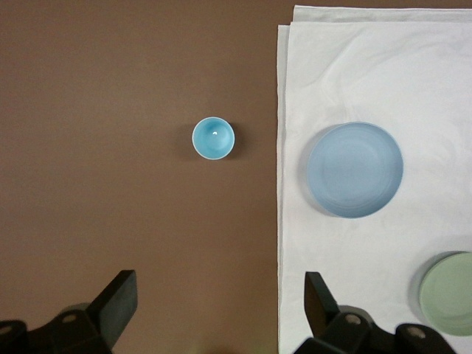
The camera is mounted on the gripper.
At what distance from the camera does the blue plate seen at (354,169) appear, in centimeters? 59.4 centimeters
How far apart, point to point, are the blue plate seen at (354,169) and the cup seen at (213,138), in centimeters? 29.9 centimeters
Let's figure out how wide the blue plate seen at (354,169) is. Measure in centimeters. 19.9 centimeters
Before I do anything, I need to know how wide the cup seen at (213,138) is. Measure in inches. 3.2 inches
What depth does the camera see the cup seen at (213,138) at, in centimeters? 57.9 centimeters
